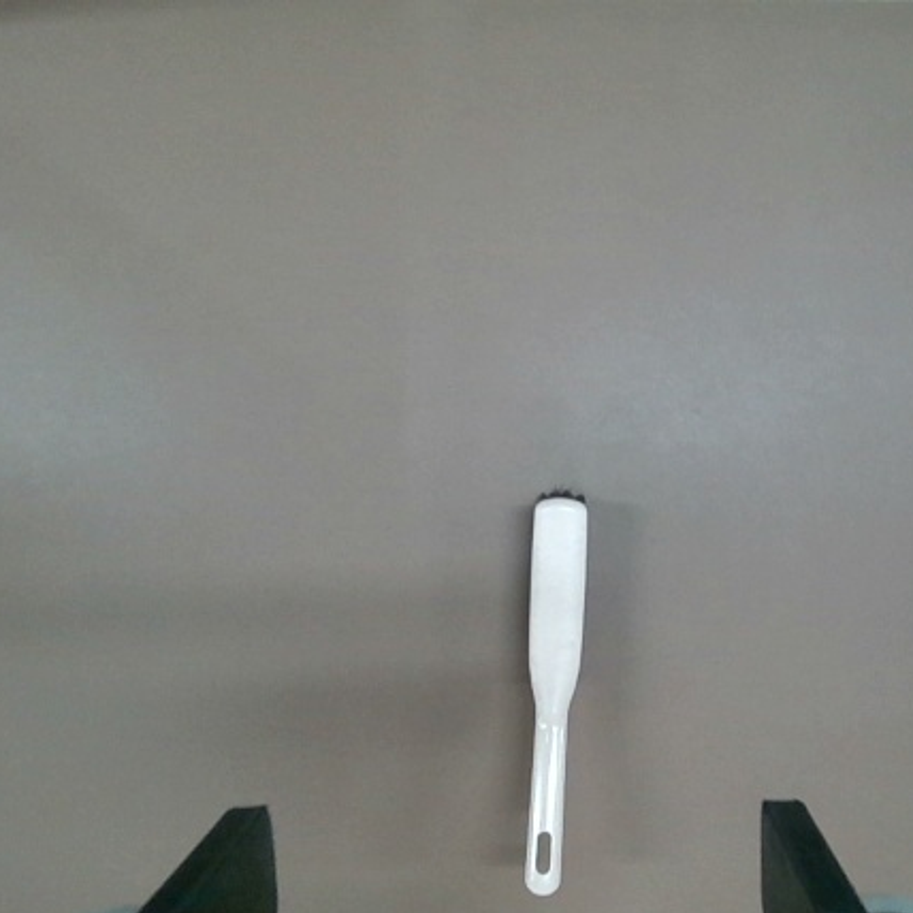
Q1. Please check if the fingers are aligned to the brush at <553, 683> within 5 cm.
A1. No.

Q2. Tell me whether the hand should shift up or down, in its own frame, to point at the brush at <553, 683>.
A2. Down.

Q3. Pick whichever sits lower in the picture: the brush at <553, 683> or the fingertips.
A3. The fingertips.

